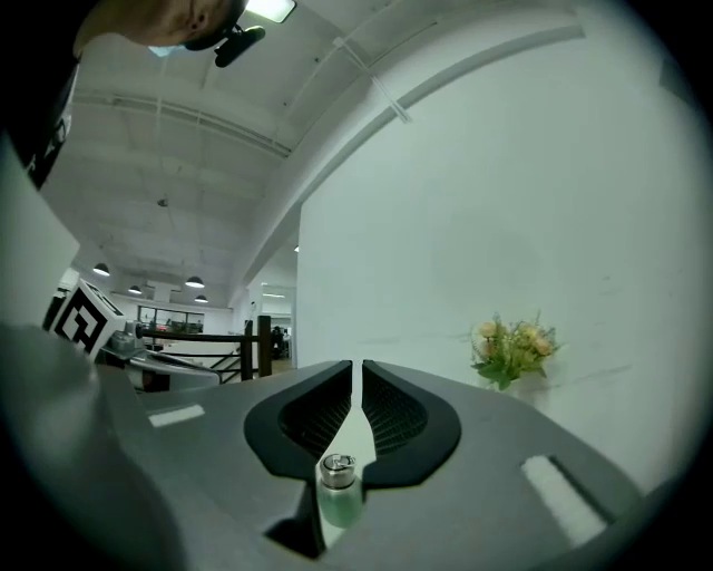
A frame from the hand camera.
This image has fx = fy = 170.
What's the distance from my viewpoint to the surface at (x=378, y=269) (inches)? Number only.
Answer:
25.0
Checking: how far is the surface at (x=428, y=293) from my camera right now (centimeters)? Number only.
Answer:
48.1
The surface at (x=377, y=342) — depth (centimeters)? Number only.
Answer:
59.3
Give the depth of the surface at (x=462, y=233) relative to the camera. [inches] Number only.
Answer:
16.7
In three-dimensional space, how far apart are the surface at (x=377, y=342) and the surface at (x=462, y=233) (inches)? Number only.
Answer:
18.1
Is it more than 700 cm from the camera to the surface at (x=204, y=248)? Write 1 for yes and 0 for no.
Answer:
0
